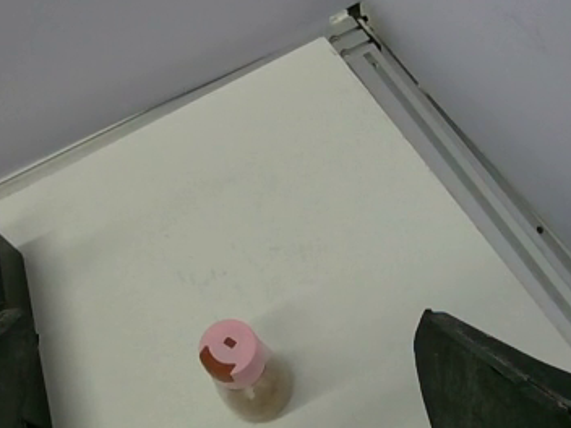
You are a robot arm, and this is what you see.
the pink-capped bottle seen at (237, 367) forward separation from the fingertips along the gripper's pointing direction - 16 centimeters
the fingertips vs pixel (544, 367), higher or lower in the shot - Higher
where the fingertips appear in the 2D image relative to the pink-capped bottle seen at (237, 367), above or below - Above
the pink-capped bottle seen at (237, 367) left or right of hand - Right
